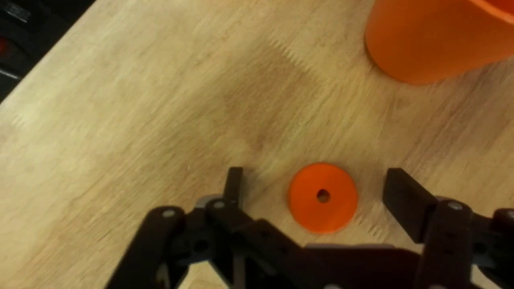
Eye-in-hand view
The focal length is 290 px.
Determine the physical width of the orange disk.
Answer:
Around 3.7 cm, I'd say.
distance from camera to the orange cup?
Answer:
Depth: 11.3 cm.
